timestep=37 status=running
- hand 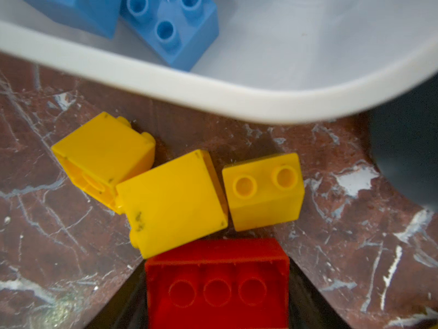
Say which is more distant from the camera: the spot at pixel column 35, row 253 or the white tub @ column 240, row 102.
The spot at pixel column 35, row 253.
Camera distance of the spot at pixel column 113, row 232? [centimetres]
Approximately 11.0 centimeters.
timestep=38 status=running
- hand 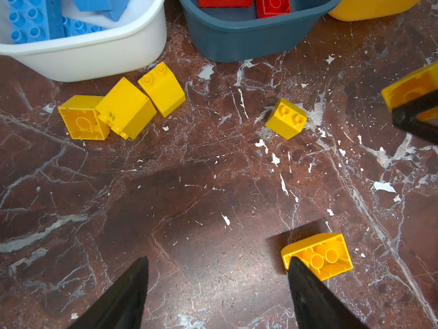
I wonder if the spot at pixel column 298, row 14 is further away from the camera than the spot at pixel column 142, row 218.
Nope.
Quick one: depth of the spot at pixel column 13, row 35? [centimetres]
Approximately 15.3 centimeters.
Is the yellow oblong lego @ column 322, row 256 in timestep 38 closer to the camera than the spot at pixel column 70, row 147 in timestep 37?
Nope.
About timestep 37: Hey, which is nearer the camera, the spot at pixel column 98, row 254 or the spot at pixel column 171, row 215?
The spot at pixel column 171, row 215.
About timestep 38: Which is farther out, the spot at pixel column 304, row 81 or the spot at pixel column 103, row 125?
The spot at pixel column 304, row 81.
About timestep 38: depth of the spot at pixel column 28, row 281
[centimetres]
Approximately 17.2 centimeters.
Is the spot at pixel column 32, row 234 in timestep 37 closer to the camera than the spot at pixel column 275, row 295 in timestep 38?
Yep.
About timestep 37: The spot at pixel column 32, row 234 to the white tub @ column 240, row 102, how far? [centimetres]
Approximately 15.0 centimeters.
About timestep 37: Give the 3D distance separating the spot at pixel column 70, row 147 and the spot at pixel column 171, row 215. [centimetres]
Approximately 5.3 centimeters.
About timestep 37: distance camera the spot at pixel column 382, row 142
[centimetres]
Approximately 9.3 centimeters.
